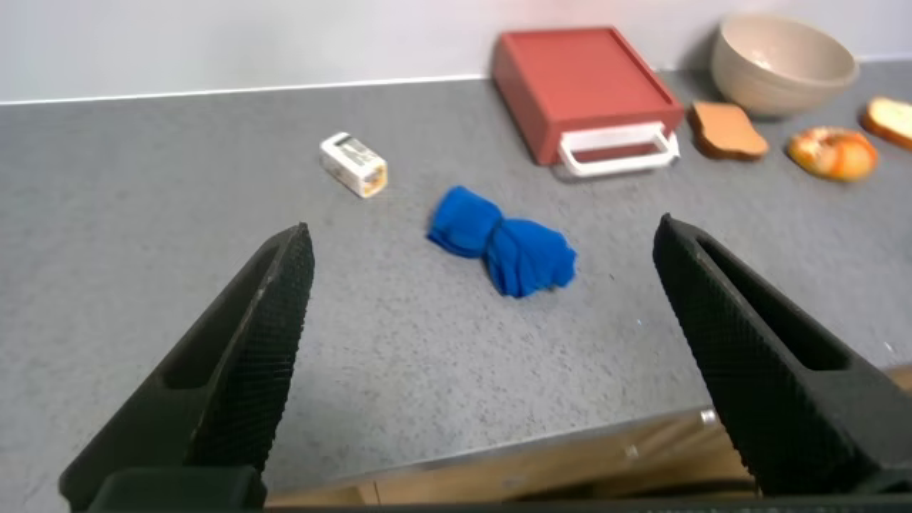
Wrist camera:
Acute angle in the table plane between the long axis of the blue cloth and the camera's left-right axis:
37 degrees
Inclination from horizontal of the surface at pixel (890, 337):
0 degrees
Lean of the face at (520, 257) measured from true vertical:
45 degrees
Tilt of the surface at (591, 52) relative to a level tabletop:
0 degrees
